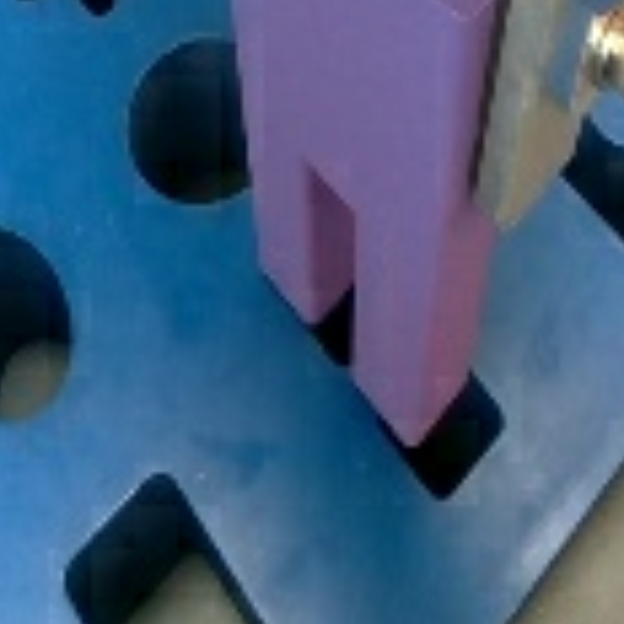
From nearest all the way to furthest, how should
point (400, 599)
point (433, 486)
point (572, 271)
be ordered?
point (400, 599) → point (572, 271) → point (433, 486)

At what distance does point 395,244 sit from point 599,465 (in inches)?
2.83

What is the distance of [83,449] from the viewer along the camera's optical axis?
0.20m

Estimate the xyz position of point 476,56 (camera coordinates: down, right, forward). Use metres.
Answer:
(-0.027, 0.023, 0.117)

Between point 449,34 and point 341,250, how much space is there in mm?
86

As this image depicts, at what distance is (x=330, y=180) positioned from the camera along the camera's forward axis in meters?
0.16

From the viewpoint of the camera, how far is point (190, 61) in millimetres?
244

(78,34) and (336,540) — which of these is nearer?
(336,540)

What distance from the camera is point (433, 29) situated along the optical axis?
116 mm

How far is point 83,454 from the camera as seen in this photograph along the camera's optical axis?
0.20m

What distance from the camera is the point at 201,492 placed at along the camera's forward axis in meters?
0.19

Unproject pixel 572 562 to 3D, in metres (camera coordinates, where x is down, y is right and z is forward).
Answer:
(0.051, 0.072, 0.235)

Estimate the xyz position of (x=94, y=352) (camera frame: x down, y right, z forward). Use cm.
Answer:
(0.7, -5.2, 20.6)

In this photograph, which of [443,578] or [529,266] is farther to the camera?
[529,266]

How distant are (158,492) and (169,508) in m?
0.01

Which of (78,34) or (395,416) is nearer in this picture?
(395,416)

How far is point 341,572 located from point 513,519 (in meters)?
0.04

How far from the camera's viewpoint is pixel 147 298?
0.692 ft

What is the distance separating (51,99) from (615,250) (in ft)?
0.51

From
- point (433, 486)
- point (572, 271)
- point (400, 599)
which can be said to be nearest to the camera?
point (400, 599)

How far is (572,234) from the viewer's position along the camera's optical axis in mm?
214

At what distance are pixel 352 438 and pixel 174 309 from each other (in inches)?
1.98

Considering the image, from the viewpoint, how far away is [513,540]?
188mm
